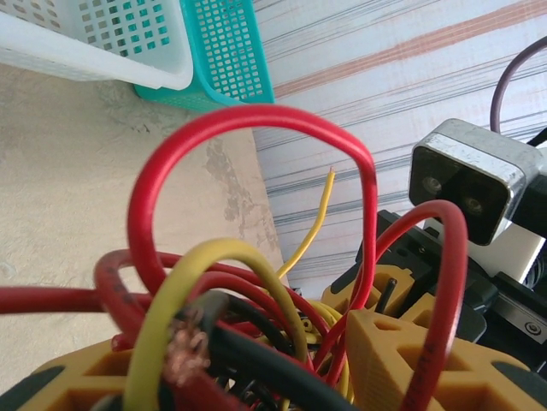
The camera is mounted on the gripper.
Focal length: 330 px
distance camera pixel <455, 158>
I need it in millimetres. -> Approx. 132 millimeters.
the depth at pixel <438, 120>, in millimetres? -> Approx. 695 millimeters.
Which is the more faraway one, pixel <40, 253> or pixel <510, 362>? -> Pixel <40, 253>.
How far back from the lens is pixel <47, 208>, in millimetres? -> Approx. 266 millimeters.
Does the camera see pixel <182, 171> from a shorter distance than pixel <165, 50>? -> Nope.
